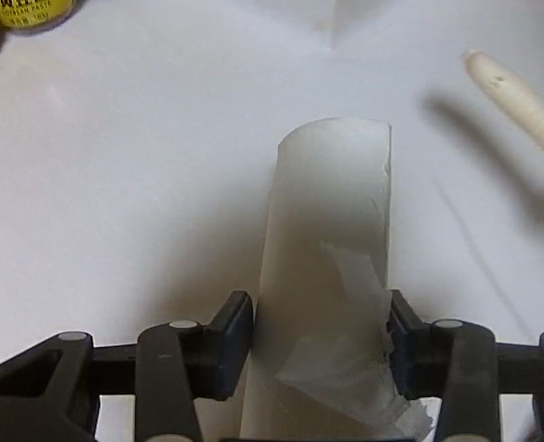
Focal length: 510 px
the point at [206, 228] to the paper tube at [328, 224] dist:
10.0 centimetres.
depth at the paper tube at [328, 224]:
14.5 centimetres.
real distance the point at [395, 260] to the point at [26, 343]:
16.8 centimetres.
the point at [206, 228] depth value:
23.4 centimetres.
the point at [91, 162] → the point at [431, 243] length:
17.6 centimetres.
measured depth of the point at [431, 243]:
23.1 centimetres.
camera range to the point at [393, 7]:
34.6 centimetres.
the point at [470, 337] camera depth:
9.6 centimetres.
